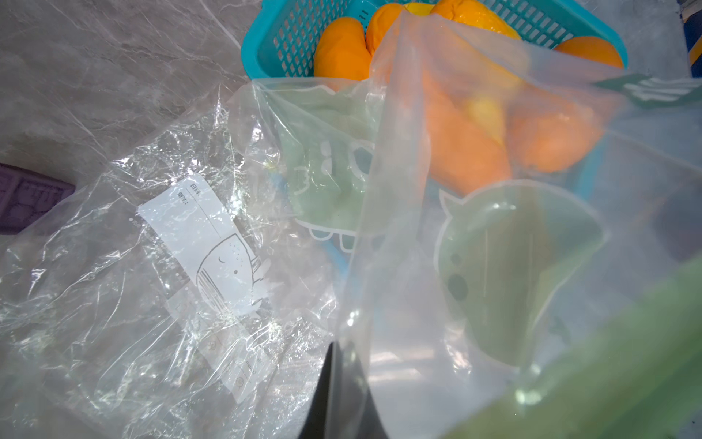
- which one closer to camera, the surface at (285, 32) or the white label seen at (204, 243)? Reply in plain English.
- The surface at (285, 32) is closer to the camera.
- Could you estimate how far the surface at (114, 142) is from the camera? Reply in plain English.
- 28.3 cm.
- What's the camera's distance to the surface at (72, 220)? Reply in plain English.
- It's about 26.9 cm away.
- What's the z-distance of the surface at (160, 358) from the camera? Reply in plain English.
- I'd estimate 26.7 cm.
- Range to the surface at (301, 349)? Reply in plain English.
- Somewhere near 29.0 cm.
- Compute the norm of the vector from the white label seen at (204, 243) to the surface at (114, 142). Reply in plain English.
- About 15.1 cm.
